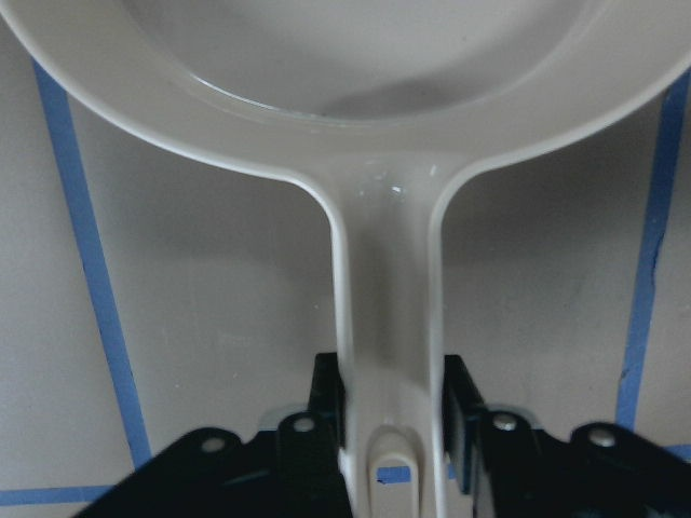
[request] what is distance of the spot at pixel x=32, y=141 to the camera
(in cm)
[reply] approximately 19.4 cm
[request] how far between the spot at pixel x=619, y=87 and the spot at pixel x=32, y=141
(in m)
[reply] approximately 0.205 m
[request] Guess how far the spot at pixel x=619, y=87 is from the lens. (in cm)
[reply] approximately 14.0 cm
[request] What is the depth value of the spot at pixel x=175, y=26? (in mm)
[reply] approximately 177 mm
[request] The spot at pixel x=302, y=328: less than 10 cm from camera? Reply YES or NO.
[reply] NO
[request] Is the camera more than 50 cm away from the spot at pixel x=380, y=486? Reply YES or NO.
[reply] NO
